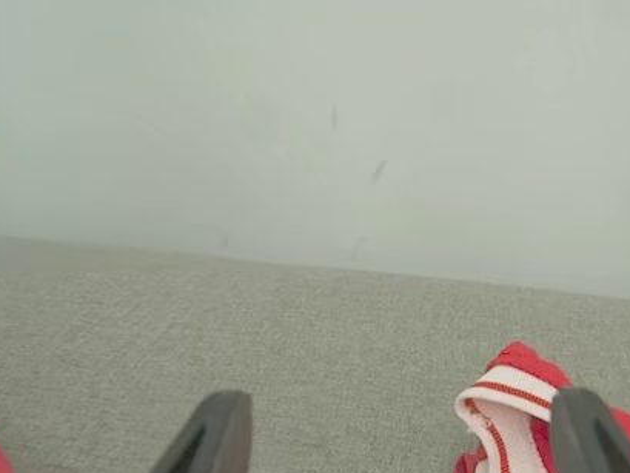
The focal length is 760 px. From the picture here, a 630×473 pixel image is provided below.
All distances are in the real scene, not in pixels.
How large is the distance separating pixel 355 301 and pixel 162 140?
0.260 metres

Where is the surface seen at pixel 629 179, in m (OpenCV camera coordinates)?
(0.217, -0.041, 0.507)

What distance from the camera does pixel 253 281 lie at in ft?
1.299

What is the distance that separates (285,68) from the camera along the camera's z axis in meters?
0.533

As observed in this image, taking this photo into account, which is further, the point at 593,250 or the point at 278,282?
the point at 593,250

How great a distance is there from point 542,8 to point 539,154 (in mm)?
95

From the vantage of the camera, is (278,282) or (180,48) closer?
(278,282)

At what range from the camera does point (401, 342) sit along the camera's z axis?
0.331m

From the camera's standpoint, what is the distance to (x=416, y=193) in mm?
549

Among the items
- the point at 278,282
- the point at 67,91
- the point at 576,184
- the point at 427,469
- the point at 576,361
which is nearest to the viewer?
the point at 427,469

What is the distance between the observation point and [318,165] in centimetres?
55.7

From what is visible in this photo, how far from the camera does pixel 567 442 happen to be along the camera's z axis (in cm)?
8.9

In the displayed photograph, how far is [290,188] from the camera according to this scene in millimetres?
569

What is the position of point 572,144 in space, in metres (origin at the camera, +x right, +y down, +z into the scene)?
(0.175, -0.064, 0.507)

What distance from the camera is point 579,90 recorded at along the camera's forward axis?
493 mm

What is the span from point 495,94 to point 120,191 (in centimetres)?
28.8

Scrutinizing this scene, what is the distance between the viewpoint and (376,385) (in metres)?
0.296

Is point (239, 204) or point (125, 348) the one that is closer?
point (125, 348)

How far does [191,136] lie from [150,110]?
3.3 centimetres

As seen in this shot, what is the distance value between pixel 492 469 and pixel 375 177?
1.165 ft

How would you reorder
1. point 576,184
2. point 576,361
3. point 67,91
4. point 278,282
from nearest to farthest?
1. point 576,361
2. point 278,282
3. point 576,184
4. point 67,91

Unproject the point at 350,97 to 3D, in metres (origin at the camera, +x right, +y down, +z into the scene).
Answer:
(0.026, -0.093, 0.531)

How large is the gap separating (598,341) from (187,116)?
1.124 ft
